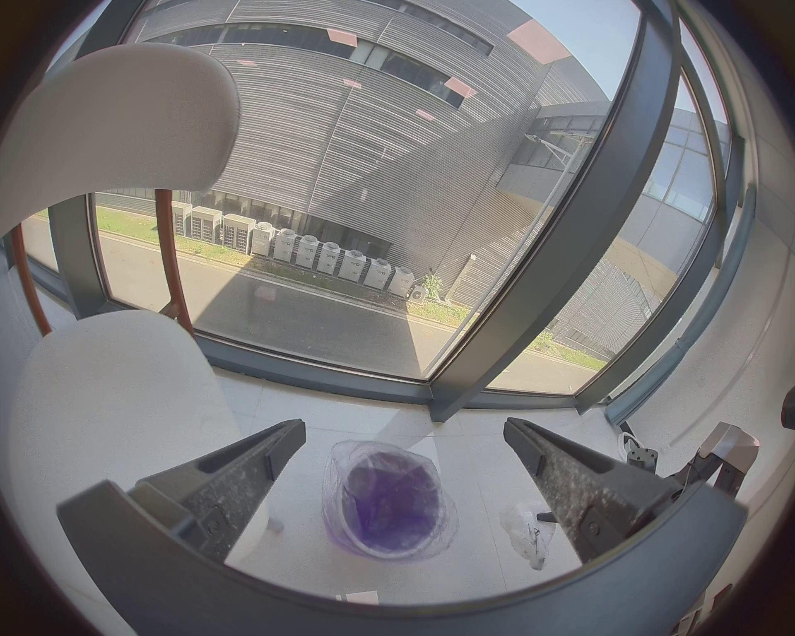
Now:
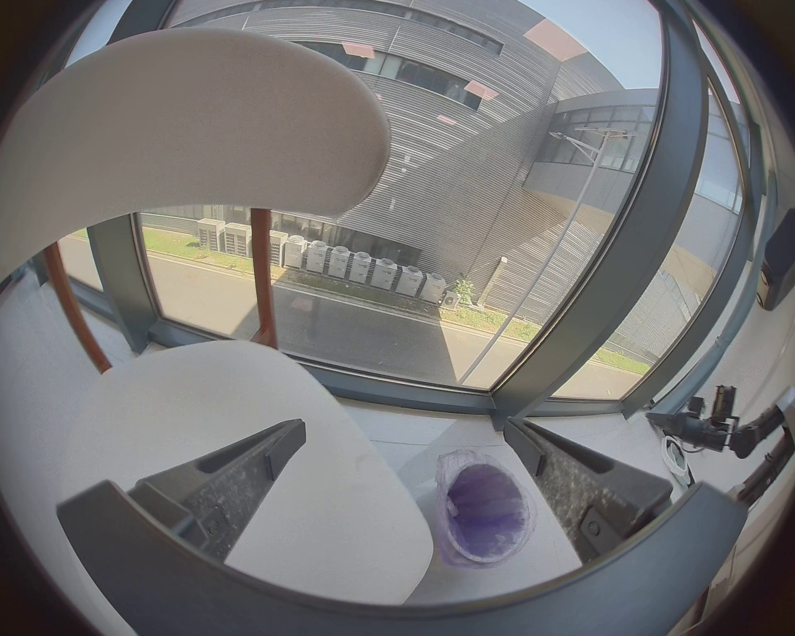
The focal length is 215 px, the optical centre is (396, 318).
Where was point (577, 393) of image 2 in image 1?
[525, 386]
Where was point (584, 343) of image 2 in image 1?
[517, 334]
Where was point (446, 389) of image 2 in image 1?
[381, 377]
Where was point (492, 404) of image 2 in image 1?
[429, 394]
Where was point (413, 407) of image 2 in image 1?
[345, 395]
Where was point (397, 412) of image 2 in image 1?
[328, 399]
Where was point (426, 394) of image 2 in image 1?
[359, 382]
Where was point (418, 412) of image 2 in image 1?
[350, 399]
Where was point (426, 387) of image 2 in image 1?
[359, 375]
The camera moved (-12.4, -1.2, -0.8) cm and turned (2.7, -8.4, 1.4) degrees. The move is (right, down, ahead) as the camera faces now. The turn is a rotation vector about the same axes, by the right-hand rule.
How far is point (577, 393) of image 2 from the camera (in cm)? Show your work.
Match in image 1: (525, 386)
Lens distortion: too large to triangulate
Estimated depth ≈ 94.6 cm
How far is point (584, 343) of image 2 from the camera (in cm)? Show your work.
Match in image 1: (517, 334)
Lens distortion: too large to triangulate
Estimated depth ≈ 46.9 cm
